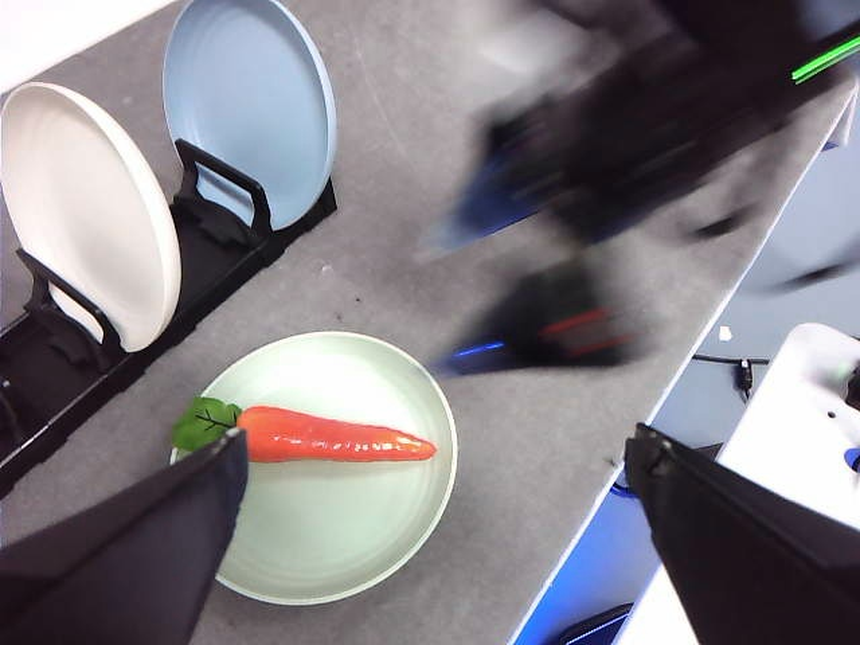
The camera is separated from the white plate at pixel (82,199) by 18.7 inches.
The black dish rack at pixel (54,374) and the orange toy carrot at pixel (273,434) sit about 8.2 inches from each other.
